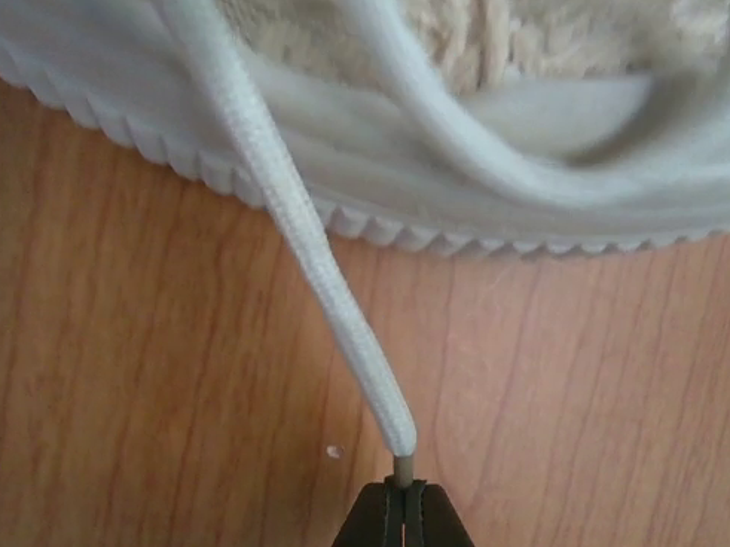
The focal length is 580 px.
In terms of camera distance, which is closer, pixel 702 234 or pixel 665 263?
pixel 702 234

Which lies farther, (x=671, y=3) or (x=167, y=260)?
(x=167, y=260)

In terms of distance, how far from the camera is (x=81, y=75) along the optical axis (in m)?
0.074

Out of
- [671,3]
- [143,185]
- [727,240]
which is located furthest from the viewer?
[727,240]

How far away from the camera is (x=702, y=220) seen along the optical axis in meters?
0.072

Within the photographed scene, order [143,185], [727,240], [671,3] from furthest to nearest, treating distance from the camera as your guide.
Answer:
[727,240], [143,185], [671,3]

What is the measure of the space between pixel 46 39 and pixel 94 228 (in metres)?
0.033

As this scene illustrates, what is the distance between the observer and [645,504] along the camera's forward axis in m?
0.120

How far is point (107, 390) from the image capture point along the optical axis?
0.098 metres

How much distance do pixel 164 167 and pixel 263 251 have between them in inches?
0.82

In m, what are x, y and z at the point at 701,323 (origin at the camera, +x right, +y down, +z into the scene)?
(0.072, 0.010, 0.119)

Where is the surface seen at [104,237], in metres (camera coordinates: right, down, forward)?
(-0.042, -0.006, 0.097)

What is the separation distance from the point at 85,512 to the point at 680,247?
12.3 centimetres

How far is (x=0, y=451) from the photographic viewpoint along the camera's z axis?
0.096 meters

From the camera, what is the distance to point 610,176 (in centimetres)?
6.2

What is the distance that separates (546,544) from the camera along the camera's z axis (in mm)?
116

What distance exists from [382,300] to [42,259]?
0.056m

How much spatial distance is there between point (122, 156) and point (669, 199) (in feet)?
0.264

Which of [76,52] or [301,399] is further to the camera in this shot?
[301,399]

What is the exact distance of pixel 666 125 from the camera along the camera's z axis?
60 millimetres

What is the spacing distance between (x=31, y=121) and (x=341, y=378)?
6.4 cm

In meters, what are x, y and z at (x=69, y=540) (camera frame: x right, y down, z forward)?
(-0.051, 0.046, 0.099)

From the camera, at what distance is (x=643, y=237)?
0.076 metres
